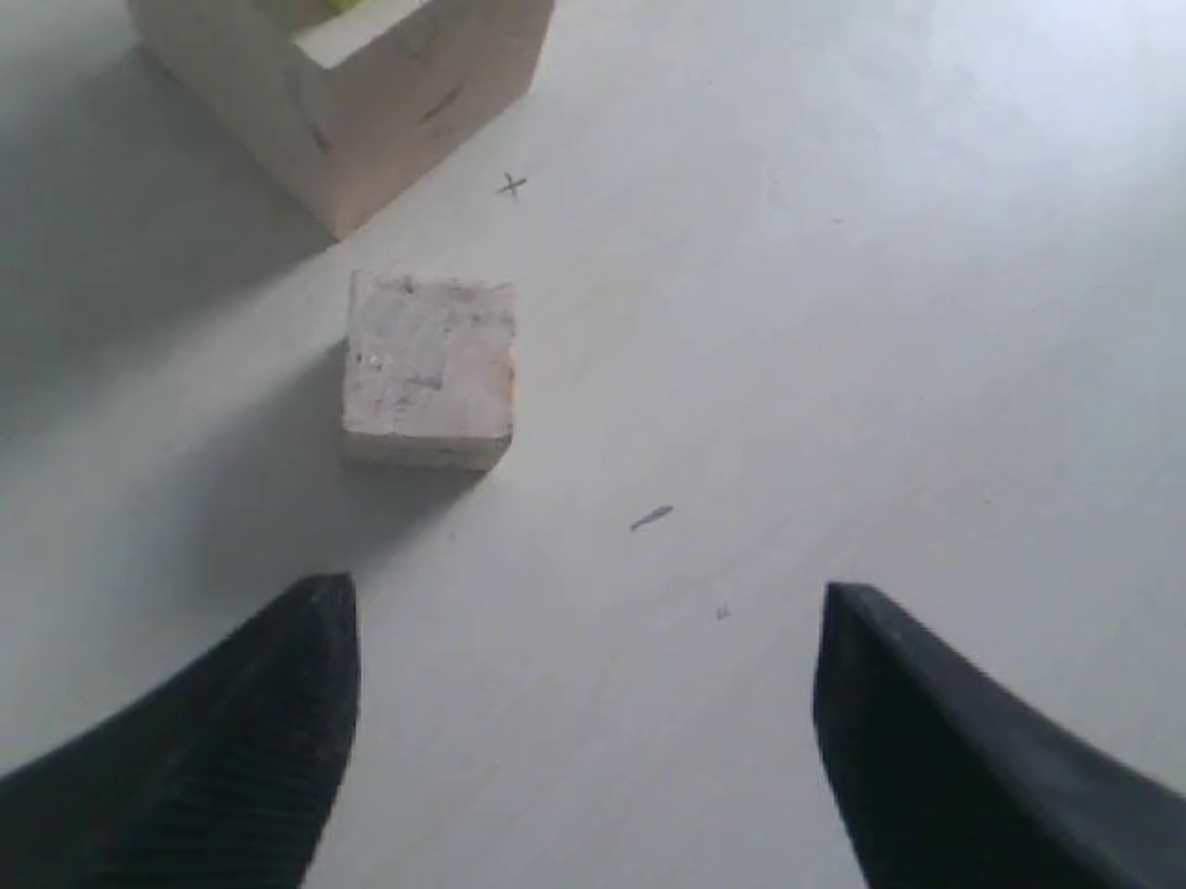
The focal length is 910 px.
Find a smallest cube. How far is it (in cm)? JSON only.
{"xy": [430, 360], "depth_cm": 21.1}
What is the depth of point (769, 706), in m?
0.25
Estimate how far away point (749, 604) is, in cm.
25.4
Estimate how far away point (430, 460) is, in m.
0.23
